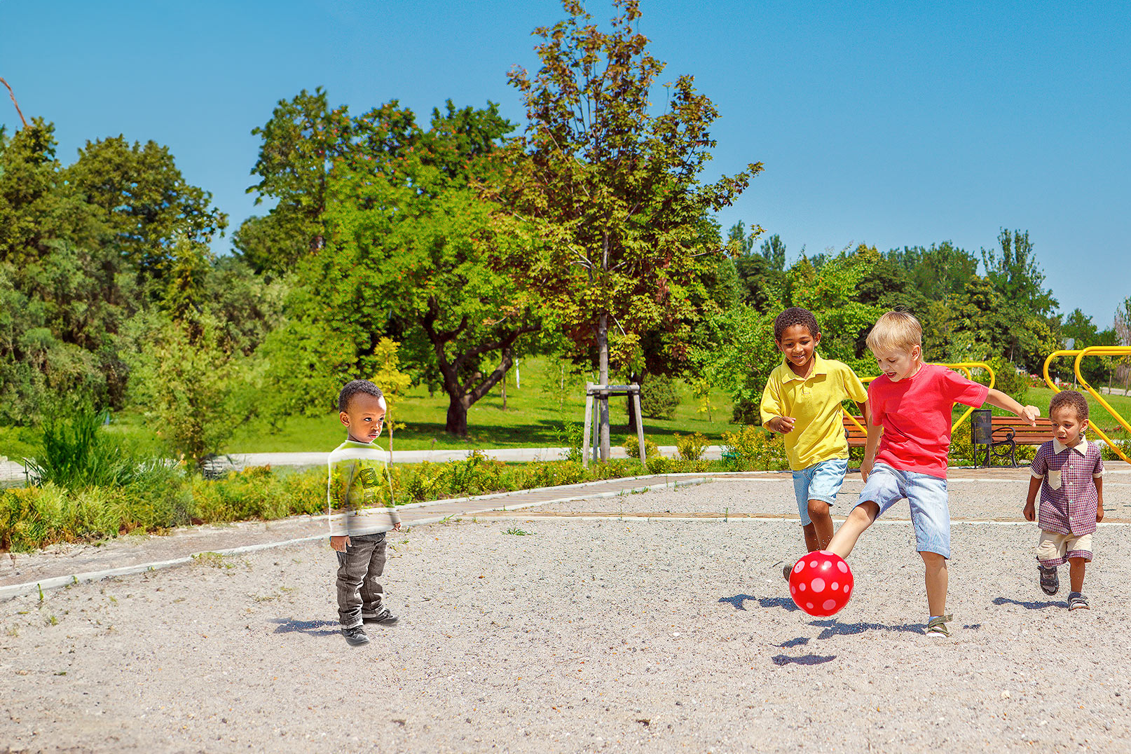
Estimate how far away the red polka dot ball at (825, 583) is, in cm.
390.2
